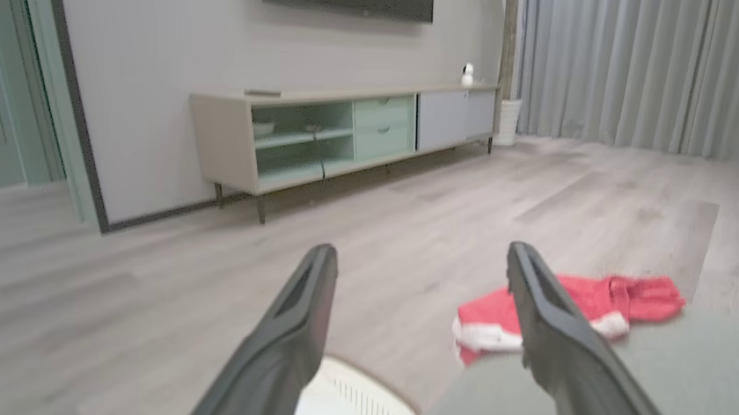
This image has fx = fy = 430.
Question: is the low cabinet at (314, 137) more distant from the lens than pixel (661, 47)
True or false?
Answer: false

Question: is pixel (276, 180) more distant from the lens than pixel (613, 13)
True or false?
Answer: false

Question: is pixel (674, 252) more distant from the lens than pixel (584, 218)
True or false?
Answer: false

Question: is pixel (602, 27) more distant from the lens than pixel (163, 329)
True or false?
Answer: true

